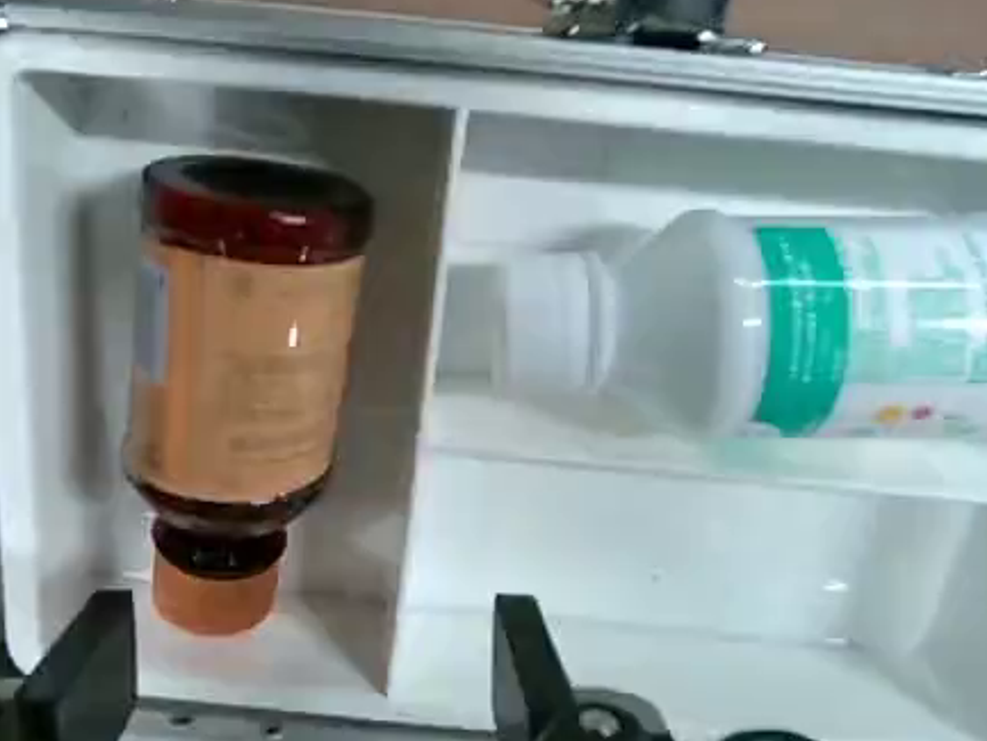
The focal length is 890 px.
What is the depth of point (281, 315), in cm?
15.8
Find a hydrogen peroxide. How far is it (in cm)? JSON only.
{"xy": [817, 329], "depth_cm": 15.3}
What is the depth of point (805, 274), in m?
0.154
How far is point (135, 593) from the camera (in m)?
0.209
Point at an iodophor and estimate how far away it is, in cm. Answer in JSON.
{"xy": [245, 379], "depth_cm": 16.1}
